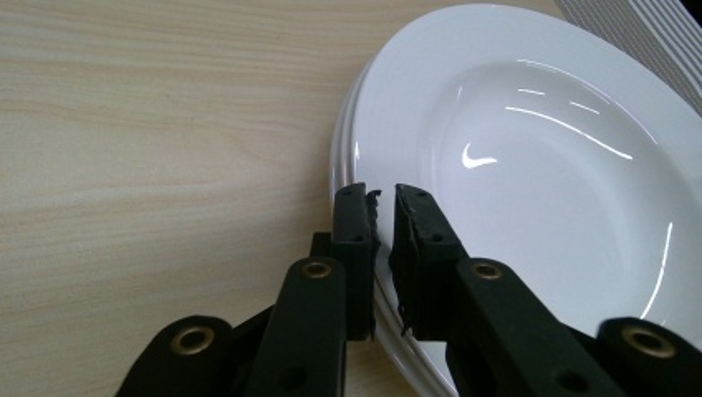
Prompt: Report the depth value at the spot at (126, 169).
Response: 14.2 cm

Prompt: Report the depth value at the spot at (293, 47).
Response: 20.1 cm

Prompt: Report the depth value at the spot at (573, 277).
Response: 18.0 cm

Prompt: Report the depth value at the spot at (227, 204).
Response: 15.0 cm

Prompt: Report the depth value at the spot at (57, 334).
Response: 11.3 cm

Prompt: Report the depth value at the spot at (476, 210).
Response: 17.6 cm

